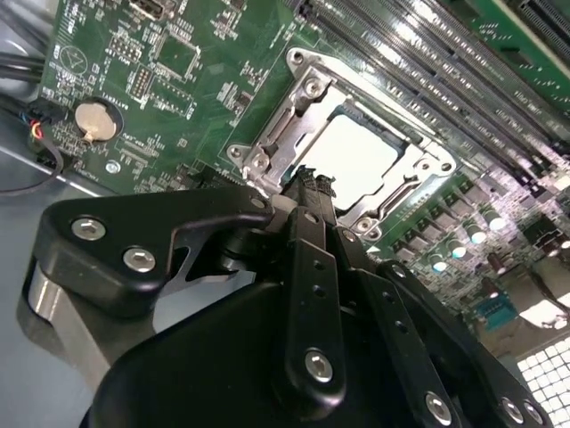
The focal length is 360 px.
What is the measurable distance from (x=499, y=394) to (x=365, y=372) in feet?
0.109

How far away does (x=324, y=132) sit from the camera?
0.548 ft

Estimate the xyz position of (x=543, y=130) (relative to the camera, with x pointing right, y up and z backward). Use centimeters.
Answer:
(12.3, 3.9, -16.6)

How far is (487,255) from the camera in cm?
21.6

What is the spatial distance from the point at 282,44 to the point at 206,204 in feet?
0.303

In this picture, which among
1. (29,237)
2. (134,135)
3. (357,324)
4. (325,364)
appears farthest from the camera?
(134,135)

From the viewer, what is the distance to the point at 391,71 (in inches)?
6.09

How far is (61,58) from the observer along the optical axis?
0.161 metres

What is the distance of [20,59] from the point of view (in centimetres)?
17.3

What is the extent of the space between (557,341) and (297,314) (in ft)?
0.698

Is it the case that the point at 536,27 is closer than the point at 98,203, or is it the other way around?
the point at 98,203

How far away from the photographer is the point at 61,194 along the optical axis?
186 mm

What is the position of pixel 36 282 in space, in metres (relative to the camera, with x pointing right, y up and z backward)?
(-0.050, -0.014, -0.071)

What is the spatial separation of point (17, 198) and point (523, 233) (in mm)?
271

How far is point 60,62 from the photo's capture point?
0.532 ft

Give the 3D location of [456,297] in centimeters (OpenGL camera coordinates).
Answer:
(11.8, -5.8, -24.0)

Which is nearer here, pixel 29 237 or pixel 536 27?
pixel 536 27

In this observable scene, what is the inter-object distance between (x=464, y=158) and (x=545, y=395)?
0.143m

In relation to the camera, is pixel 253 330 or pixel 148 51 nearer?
pixel 253 330

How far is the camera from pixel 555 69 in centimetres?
12.5

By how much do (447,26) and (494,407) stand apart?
0.137 m

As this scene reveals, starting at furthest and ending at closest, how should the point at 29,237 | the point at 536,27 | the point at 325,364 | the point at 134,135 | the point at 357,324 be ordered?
1. the point at 134,135
2. the point at 29,237
3. the point at 536,27
4. the point at 357,324
5. the point at 325,364

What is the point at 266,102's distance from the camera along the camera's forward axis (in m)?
0.168
